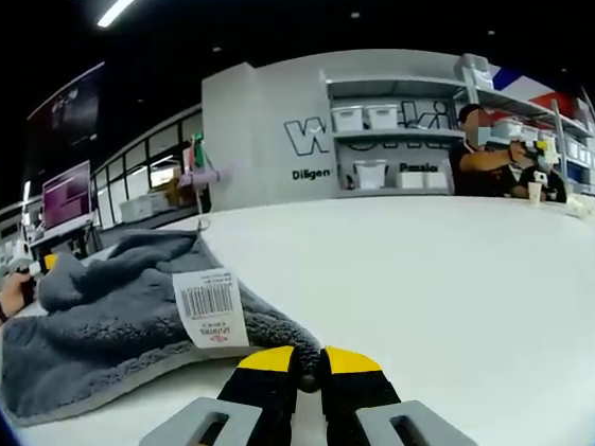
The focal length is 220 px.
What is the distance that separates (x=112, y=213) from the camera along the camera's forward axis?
445.3cm

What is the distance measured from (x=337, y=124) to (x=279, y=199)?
4.217ft

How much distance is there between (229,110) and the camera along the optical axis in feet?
8.566

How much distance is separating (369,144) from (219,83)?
2179 mm

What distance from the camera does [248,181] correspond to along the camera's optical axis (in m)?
2.764

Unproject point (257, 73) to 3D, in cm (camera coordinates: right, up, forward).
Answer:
(-56.3, 208.0, 256.6)

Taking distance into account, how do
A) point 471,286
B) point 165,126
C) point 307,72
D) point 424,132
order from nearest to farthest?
point 471,286 < point 424,132 < point 307,72 < point 165,126

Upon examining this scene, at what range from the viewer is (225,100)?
258.6cm

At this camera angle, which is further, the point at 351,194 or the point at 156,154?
the point at 156,154

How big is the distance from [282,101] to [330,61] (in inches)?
32.87

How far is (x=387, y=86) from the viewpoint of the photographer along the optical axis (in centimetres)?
191.3

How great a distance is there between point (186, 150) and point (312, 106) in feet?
8.079

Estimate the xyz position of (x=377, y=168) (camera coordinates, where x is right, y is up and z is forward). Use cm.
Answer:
(76.7, 54.1, 205.7)

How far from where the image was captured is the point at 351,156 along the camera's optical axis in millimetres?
2521

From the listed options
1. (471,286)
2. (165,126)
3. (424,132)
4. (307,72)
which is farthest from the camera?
(165,126)

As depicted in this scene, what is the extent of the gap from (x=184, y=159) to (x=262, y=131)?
1.911 meters

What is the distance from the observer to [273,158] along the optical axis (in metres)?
2.775

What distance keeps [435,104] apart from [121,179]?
6386 mm

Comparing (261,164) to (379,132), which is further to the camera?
(261,164)

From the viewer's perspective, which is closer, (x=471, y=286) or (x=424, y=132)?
(x=471, y=286)

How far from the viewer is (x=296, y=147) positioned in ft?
8.803

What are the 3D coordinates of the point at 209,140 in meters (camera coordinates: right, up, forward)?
(-1.180, 1.137, 2.727)

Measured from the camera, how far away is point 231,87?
99.84 inches
